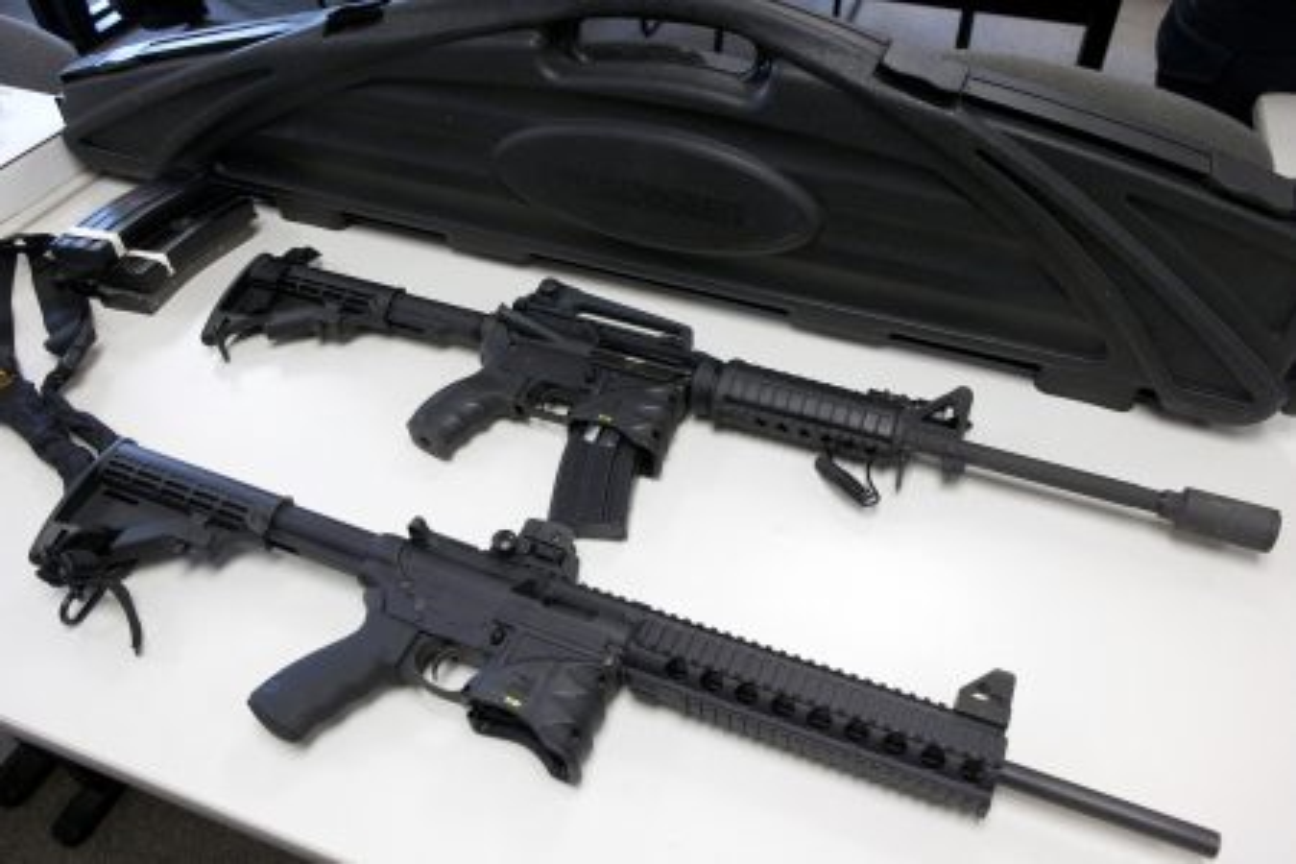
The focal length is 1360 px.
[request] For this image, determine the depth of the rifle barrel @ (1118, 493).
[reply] It's roughly 39.2 in from the lens.
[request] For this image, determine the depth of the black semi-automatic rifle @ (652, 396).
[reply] It's roughly 42.1 in from the lens.
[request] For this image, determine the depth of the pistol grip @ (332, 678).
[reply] It's roughly 35.6 in from the lens.
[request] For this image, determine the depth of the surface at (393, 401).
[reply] It's roughly 44.4 in from the lens.
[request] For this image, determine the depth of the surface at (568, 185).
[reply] It's roughly 45.5 in from the lens.
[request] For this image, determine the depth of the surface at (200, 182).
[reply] It's roughly 50.7 in from the lens.
